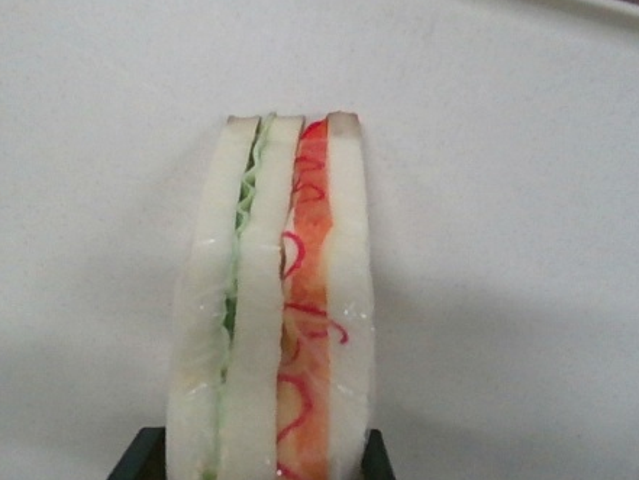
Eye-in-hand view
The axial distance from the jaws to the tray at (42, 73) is 54 mm.
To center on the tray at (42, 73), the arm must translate left.
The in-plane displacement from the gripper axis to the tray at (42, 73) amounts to 80 mm to the left and 116 mm up.
